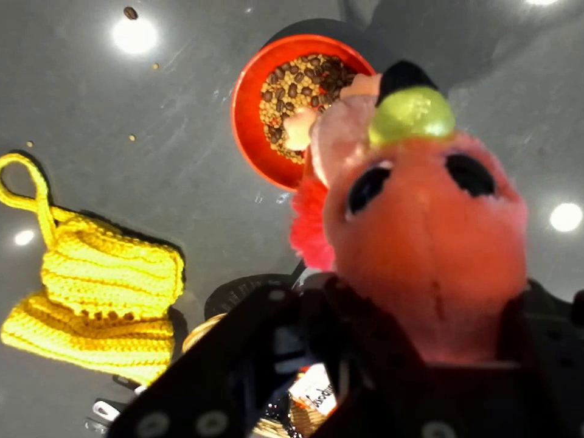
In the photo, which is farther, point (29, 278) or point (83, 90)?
point (29, 278)

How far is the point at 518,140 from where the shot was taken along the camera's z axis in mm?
439

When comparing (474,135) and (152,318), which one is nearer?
(474,135)

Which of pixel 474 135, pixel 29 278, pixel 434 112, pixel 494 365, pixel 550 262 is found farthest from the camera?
pixel 29 278

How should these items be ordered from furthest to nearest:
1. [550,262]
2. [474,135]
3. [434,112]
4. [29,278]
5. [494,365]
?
[29,278] > [550,262] > [474,135] > [434,112] > [494,365]

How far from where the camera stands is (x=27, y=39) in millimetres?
457

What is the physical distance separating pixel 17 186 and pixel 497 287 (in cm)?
54.1

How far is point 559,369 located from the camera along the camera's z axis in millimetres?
83

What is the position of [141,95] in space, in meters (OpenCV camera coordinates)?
(-0.151, -0.125, 0.466)

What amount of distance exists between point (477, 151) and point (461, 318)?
5.2 centimetres

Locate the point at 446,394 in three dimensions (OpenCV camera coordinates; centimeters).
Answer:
(2.7, 3.0, 7.5)

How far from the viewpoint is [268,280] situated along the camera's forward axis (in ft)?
1.75

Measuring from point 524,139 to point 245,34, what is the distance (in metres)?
0.30

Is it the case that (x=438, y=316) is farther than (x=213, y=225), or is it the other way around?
(x=213, y=225)

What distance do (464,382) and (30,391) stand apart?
0.70 meters

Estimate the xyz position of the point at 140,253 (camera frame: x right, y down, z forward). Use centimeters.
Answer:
(-16.7, 3.9, 51.3)

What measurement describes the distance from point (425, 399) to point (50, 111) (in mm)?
510

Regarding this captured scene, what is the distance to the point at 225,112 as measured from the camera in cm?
46.3

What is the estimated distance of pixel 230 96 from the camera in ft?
1.50

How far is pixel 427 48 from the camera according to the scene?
41.7cm

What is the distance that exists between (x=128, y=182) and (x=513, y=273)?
0.46 m

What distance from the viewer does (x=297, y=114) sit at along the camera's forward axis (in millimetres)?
437

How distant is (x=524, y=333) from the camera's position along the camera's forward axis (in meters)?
0.10
